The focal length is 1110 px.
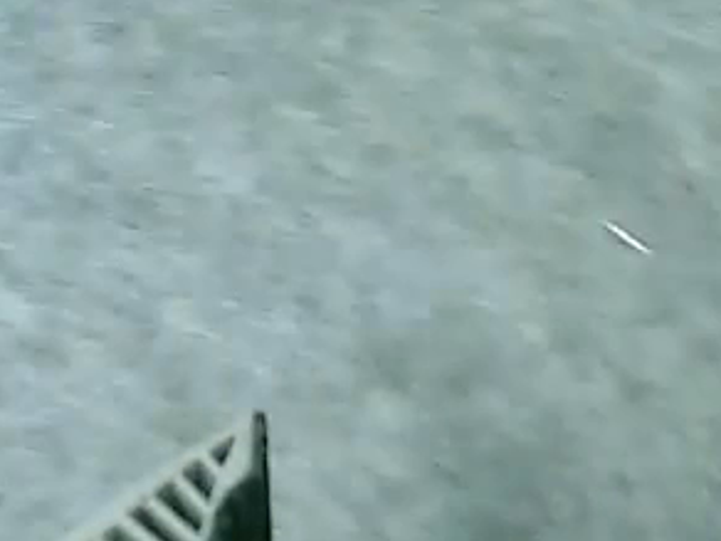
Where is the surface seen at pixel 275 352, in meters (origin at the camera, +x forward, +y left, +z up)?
(0.167, 0.013, -0.012)

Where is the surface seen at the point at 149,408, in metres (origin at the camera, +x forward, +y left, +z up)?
(0.166, 0.031, -0.020)

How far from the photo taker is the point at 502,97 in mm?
171

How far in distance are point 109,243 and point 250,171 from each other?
24 mm

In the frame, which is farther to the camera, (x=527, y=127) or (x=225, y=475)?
(x=527, y=127)

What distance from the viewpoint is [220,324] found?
168 mm

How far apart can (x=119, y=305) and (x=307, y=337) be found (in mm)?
29

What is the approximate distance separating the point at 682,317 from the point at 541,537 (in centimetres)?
3.8

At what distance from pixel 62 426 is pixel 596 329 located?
80 millimetres

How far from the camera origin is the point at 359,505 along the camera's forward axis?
0.530 ft

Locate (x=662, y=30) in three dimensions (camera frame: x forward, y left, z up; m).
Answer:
(0.172, -0.047, 0.037)

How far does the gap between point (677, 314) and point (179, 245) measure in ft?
0.25

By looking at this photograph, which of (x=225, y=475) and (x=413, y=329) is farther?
(x=413, y=329)

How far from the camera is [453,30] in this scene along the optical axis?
0.17 m

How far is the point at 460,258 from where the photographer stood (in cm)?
16.6

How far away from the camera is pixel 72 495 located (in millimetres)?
164

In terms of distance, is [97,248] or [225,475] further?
[97,248]

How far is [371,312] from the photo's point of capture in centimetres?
16.6

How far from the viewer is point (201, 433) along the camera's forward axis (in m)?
0.17

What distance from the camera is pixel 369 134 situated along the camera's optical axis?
17.2cm

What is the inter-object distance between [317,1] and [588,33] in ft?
0.14
